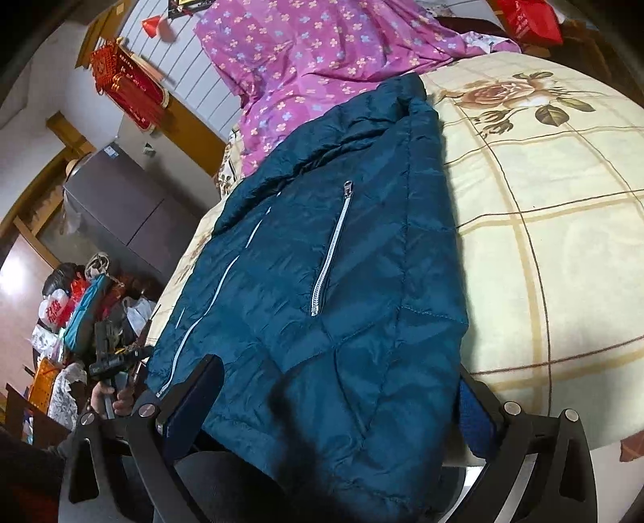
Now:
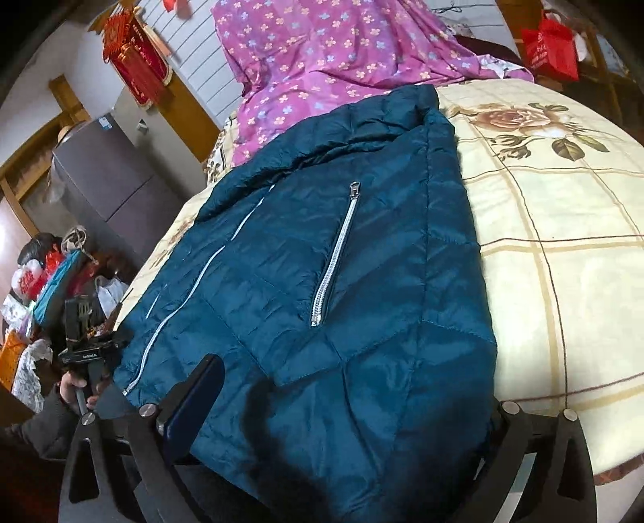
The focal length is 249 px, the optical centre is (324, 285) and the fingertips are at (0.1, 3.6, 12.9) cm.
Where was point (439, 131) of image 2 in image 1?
[422, 120]
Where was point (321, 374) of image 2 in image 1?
[318, 357]
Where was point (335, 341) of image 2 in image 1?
[330, 328]
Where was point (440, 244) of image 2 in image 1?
[418, 233]
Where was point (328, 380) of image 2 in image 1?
[322, 361]
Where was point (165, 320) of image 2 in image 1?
[191, 328]
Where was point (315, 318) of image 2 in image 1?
[314, 309]
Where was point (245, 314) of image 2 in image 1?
[258, 312]
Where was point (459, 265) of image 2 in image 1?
[435, 252]
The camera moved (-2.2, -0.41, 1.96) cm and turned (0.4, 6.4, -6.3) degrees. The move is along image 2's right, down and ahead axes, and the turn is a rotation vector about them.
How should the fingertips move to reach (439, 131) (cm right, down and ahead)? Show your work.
In image 1: (422, 120)
Lens distortion: significant, but it mostly cancels in the depth
Corrected for the turn = (422, 120) rotated by (-0.4, -6.4, 6.3) degrees = (407, 139)
Shift in x = 407 − 439 = -32 px
Pixels from centre = 407 − 324 = 83 px
Depth = (focal length × move right − pixels from centre × move ahead) ÷ shift = (249 × (-2.2) − 83 × 1.96) ÷ (-32) = (-547.8 − 162.68) ÷ (-32) = -710.48 ÷ (-32) = 22.2 cm
Right of the camera ≈ 13.2 cm
Down from the camera ≈ -17.7 cm
From the fingertips = (right, down, depth) − fingertips = (13.2, -17.7, 22.2) − (0.1, 3.6, 12.9) = (13.1, -21.3, 9.3) cm
Would closing now pinch that exact spot? no
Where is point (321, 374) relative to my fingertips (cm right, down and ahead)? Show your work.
In image 1: (318, 357)
Lens distortion: small
Corrected for the turn = (318, 357) rotated by (-0.4, -6.4, 6.3) degrees = (282, 357)
Shift in x = 282 − 321 = -39 px
Pixels from centre = 282 − 324 = -42 px
Depth = (focal length × move right − pixels from centre × move ahead) ÷ shift = (249 × (-2.2) − (-42) × 1.96) ÷ (-39) = (-547.8 − (-82.32)) ÷ (-39) = -465.48 ÷ (-39) = 11.9 cm
Right of the camera ≈ -0.1 cm
Down from the camera ≈ 4.5 cm
From the fingertips = (right, down, depth) − fingertips = (-0.1, 4.5, 11.9) − (0.1, 3.6, 12.9) = (-0.2, 0.9, -1.0) cm
Would closing now pinch that exact spot? yes
